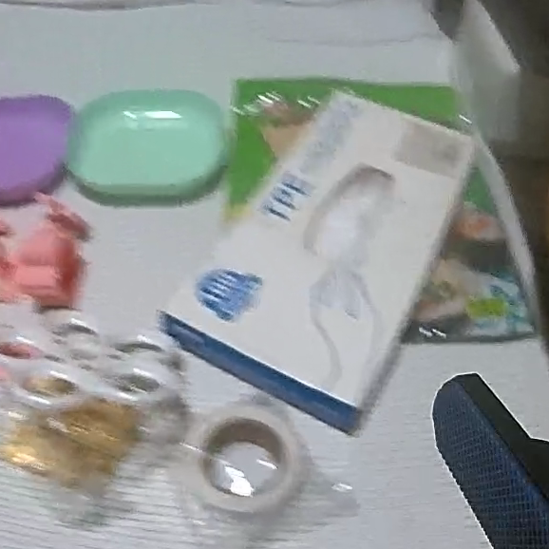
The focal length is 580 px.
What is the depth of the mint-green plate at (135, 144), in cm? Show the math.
Physical size ≈ 13.3 cm
Edge pixels: (68, 147), (226, 144)
Apparent size = √((226 − 68)² + (147 − 144)²) = 158 px
Depth = focal length × physical size / apparent size = 580 × 13.3 / 158 = 48.8 cm
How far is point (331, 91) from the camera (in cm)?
51.9
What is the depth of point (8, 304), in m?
0.39
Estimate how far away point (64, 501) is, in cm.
28.5
